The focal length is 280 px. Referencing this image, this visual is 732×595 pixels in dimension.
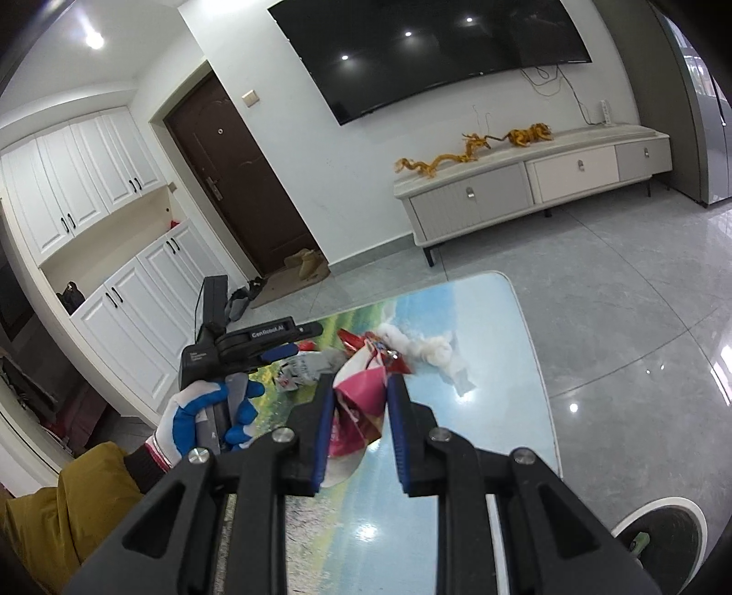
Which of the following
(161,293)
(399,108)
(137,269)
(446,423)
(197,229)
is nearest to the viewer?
(446,423)

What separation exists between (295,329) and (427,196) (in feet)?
3.503

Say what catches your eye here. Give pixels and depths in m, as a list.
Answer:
- crumpled wrapper (359, 412): 0.102 m

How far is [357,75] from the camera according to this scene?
100.0 cm

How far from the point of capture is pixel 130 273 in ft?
4.733

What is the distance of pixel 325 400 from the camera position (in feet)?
0.317

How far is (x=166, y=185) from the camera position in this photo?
185.2 cm

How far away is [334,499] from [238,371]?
15.7cm

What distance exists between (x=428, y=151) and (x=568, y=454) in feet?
4.619

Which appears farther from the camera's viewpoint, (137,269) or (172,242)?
(172,242)

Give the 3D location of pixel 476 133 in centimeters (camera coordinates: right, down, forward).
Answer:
(58.5, -89.2, 115.3)

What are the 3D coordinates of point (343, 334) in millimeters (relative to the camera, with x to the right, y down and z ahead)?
(-23, 32, 343)

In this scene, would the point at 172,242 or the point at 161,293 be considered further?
the point at 172,242

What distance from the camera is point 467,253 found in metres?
1.307

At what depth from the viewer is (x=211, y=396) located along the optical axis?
22.0 cm

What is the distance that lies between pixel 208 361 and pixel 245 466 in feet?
0.649

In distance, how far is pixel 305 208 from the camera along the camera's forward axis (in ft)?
5.126

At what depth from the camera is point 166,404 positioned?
4.858 ft
